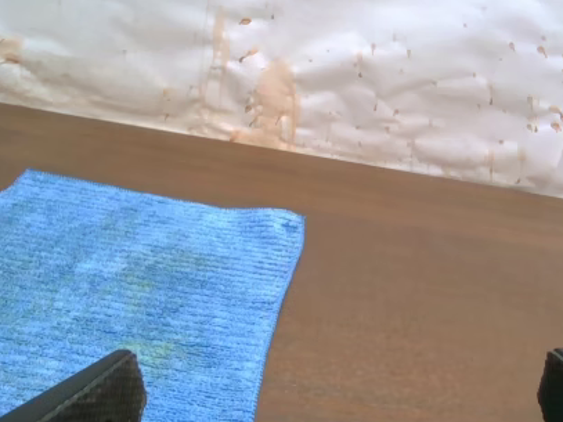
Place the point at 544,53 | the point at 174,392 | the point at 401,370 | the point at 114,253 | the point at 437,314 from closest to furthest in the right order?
the point at 174,392 < the point at 401,370 < the point at 437,314 < the point at 114,253 < the point at 544,53

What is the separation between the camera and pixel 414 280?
40.1cm

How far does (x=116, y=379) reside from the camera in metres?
0.094

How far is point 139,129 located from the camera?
0.643 meters

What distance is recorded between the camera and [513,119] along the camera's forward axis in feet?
1.826

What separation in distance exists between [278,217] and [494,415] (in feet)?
0.859

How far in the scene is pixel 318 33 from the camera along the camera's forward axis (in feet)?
1.821

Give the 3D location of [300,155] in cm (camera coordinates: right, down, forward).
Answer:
(2.8, -7.7, 62.2)

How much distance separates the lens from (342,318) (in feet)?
1.158

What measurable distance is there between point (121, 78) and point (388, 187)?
0.389m

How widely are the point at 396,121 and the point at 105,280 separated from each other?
15.90 inches

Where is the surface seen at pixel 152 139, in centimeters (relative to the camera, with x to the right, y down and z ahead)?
(-16.9, -9.6, 61.9)

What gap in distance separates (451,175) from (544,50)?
0.192 m

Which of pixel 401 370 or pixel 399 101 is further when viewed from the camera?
pixel 399 101

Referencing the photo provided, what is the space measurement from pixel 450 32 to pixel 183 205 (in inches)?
14.75

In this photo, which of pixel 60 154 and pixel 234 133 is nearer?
pixel 60 154

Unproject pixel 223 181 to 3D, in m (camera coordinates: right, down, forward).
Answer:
(-0.066, -0.034, 0.534)

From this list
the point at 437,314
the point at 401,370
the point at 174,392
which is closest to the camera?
the point at 174,392

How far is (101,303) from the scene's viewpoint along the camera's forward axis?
1.138 ft

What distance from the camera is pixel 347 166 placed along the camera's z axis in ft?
1.982

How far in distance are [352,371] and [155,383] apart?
0.129 meters

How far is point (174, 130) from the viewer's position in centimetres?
65.3

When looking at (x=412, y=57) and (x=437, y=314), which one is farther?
(x=412, y=57)
